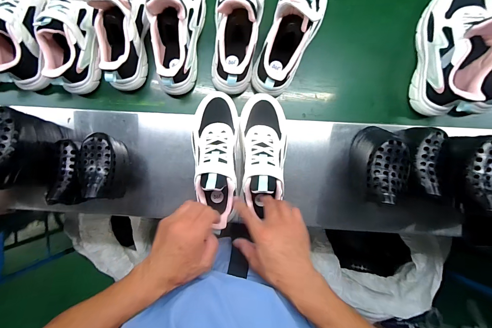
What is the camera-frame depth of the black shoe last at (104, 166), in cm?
53.6
